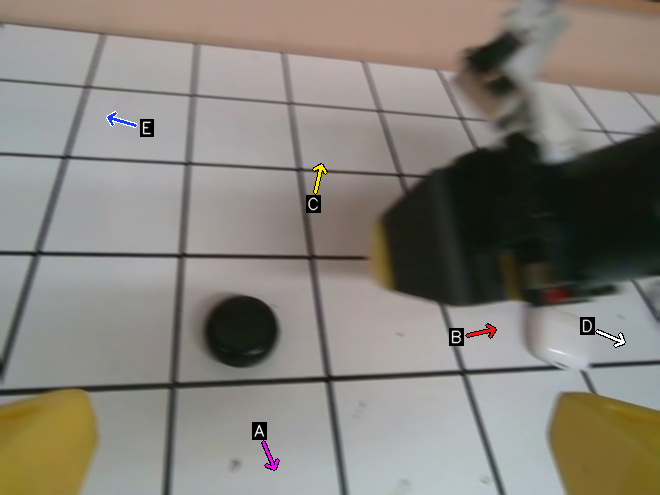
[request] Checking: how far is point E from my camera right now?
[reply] It's roughly 41.4 cm from the lens.
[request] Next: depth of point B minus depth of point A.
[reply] by 9.4 cm
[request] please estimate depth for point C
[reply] Maybe 43.4 cm.
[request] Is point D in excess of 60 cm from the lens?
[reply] nope
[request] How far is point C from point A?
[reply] That's roughly 26.8 cm.
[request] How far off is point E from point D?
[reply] Roughly 48.7 cm.
